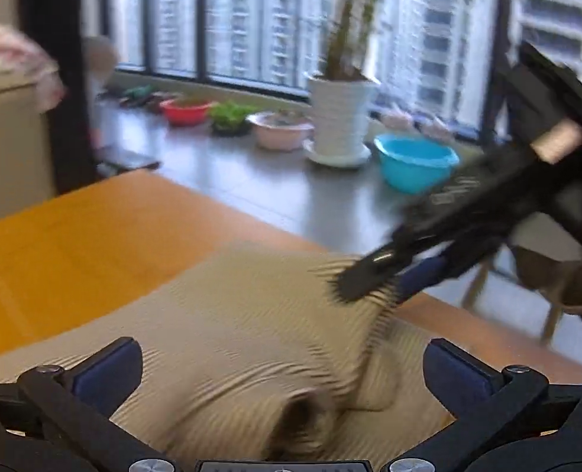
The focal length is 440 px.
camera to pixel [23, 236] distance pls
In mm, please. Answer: 413
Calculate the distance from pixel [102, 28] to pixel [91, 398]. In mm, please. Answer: 4060
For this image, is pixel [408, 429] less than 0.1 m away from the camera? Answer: no
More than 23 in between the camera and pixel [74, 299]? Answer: no
